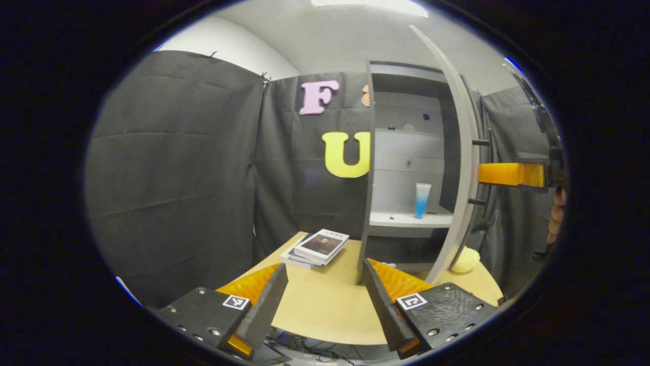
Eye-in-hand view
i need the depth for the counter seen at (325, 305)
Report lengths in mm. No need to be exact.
approximately 461 mm

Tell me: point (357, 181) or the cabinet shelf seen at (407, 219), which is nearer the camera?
the cabinet shelf seen at (407, 219)

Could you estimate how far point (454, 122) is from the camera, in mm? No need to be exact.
approximately 481 mm

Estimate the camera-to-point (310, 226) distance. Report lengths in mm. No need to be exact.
approximately 1128 mm

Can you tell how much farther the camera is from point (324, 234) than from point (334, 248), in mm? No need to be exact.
approximately 154 mm

